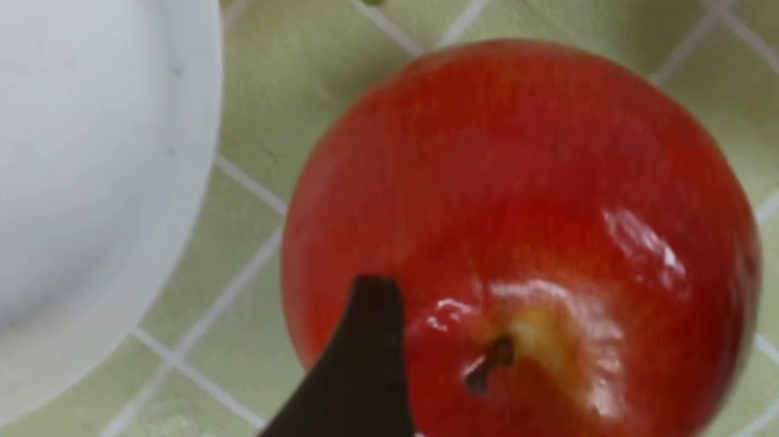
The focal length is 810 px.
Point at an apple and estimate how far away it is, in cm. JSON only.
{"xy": [559, 223], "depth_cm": 11.5}
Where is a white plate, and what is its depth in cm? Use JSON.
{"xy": [71, 31], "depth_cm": 17.6}
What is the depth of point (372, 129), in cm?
13.2
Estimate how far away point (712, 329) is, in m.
0.118
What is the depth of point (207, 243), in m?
0.191
